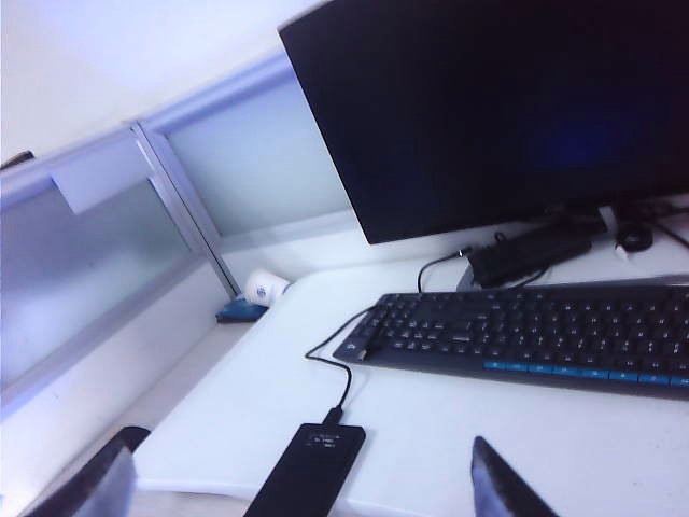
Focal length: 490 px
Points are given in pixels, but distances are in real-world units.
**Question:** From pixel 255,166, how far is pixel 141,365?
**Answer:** 16.7 inches

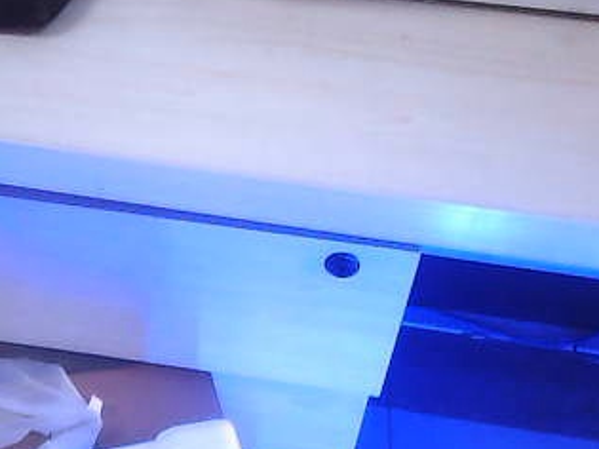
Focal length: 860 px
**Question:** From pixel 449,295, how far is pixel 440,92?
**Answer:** 37.0 inches

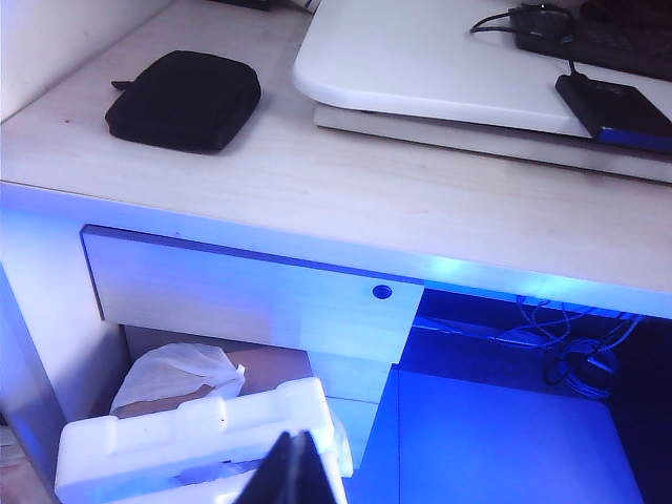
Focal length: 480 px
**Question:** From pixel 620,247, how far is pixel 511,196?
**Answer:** 3.7 inches

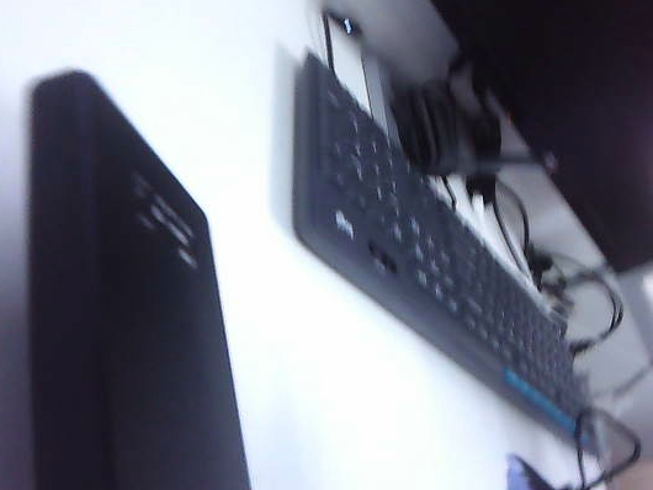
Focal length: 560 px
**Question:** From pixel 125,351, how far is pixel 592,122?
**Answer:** 18.1 inches

